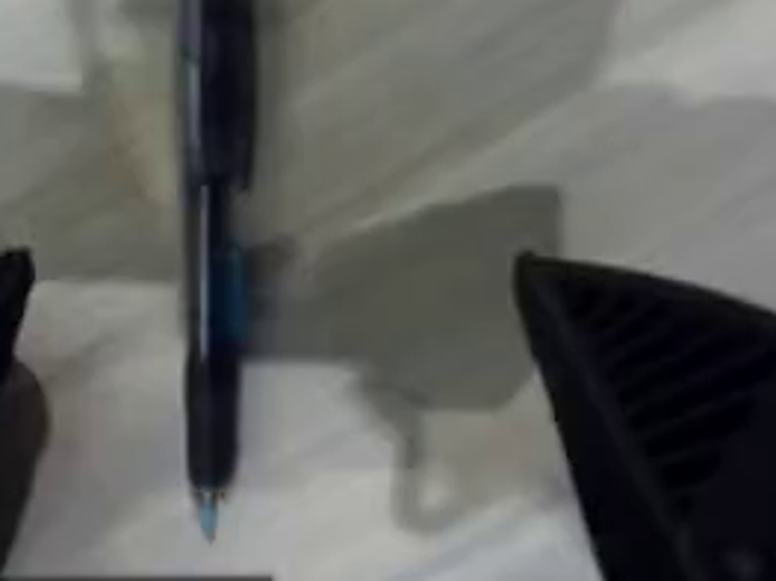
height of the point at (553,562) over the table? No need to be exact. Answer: 0 centimetres
